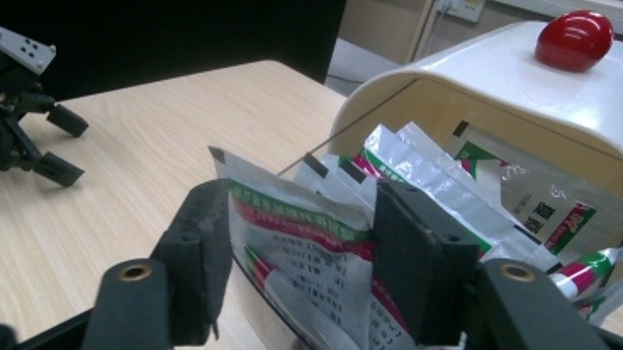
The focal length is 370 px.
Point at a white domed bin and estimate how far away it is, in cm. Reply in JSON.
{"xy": [494, 75], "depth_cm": 14.6}
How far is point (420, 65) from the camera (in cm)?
15.3
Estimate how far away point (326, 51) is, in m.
1.463
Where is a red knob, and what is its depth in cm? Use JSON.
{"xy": [574, 38], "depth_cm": 15.1}
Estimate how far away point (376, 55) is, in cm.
171.7
